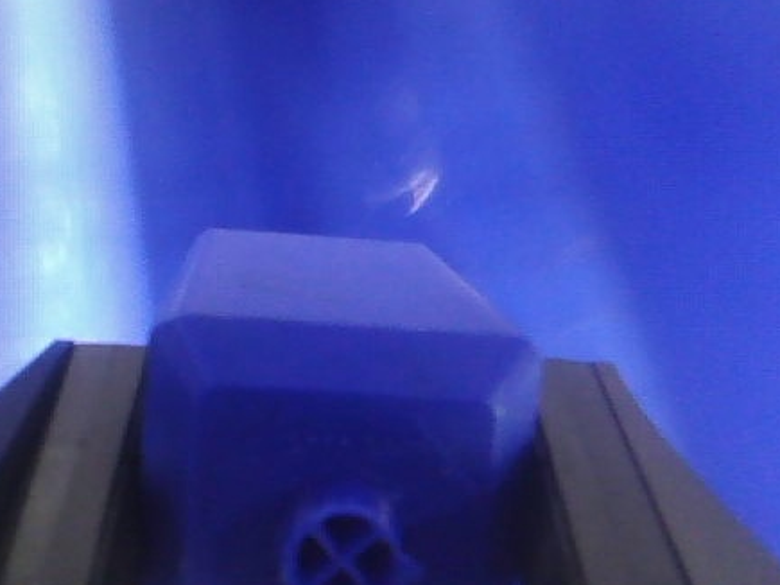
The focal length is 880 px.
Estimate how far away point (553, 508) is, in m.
0.083
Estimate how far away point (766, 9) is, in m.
0.333
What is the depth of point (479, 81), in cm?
40.0
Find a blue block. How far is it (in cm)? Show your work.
Pixel: (341, 399)
Edge pixels: (144, 456), (515, 474)
Apparent span = √((515 - 144)² + (474 - 456)²) = 371 px
Actual span ≈ 3.8 cm
Distance from the camera = focal length × actual span / apparent span = 880 × 3.8 / 371 = 9.0 cm
